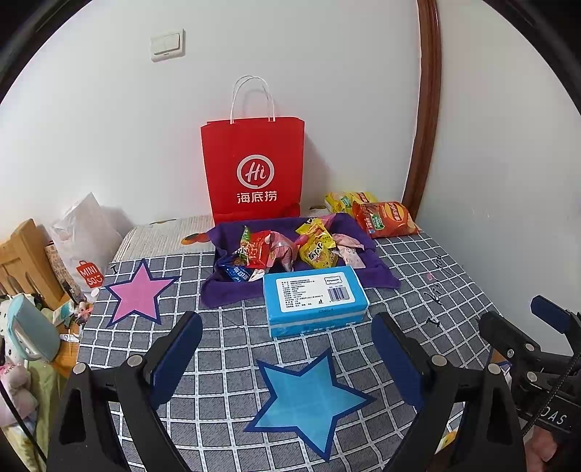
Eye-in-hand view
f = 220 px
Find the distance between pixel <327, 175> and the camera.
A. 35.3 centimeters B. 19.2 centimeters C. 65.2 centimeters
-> C
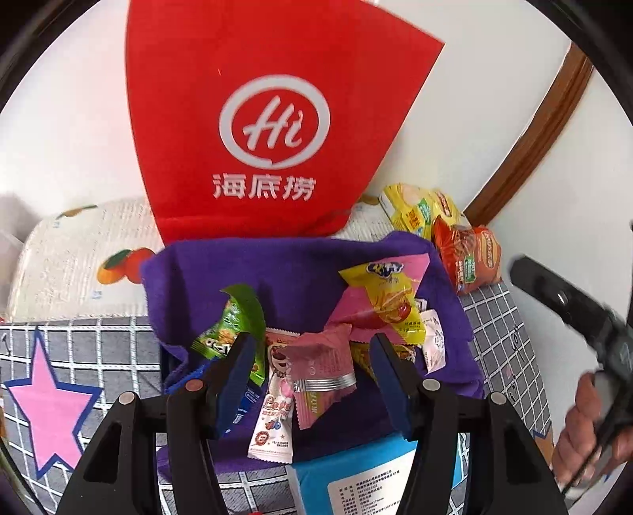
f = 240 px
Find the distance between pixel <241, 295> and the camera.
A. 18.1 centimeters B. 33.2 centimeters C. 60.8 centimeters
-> A
